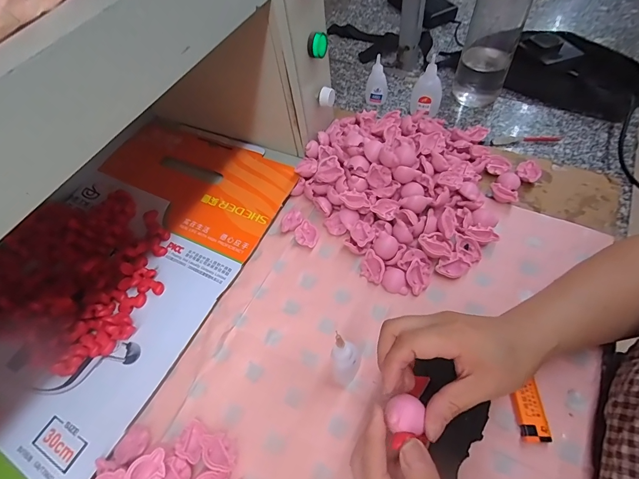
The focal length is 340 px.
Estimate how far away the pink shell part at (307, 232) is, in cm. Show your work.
Edge pixels: (296, 227), (316, 244)
Real size ≈ 3.2 cm
Size in pixels = √((316 − 296)² + (244 − 227)²) = 26 px
Distance from the camera = focal length × real size / size in pixels = 340 × 3.2 / 26 = 41.8 cm
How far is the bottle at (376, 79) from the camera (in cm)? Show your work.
Edge pixels: (380, 54), (373, 105)
Real size ≈ 8.2 cm
Size in pixels = √((380 − 373)² + (105 − 54)²) = 51 px
Distance from the camera = focal length × real size / size in pixels = 340 × 8.2 / 51 = 54.7 cm
